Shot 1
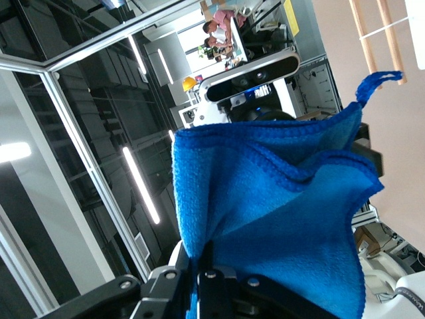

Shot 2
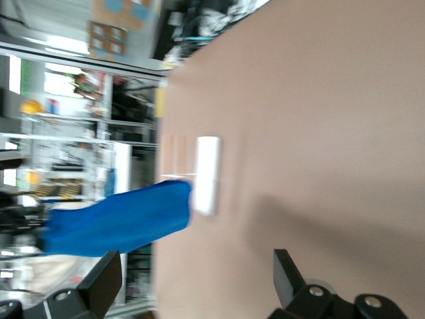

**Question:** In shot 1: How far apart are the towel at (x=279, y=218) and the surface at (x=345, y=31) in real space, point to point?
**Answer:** 37.5 in.

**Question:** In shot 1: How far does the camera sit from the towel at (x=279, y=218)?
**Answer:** 5.9 in.

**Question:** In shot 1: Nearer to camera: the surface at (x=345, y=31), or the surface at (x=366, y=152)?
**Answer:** The surface at (x=366, y=152).

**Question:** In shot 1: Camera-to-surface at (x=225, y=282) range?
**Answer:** 4.4 in.

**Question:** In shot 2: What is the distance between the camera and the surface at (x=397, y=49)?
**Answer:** 13.8 in.

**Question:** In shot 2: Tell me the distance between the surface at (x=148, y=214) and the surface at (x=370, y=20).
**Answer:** 18.9 in.

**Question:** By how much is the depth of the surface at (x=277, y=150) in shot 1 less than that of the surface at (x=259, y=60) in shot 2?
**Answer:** 19.1 in.

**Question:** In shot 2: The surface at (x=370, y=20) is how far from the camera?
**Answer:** 15.2 in.

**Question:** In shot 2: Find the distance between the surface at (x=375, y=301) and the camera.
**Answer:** 3.7 in.

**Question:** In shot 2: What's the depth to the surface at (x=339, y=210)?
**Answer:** 16.5 in.

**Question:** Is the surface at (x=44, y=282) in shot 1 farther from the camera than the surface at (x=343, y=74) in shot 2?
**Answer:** Yes.

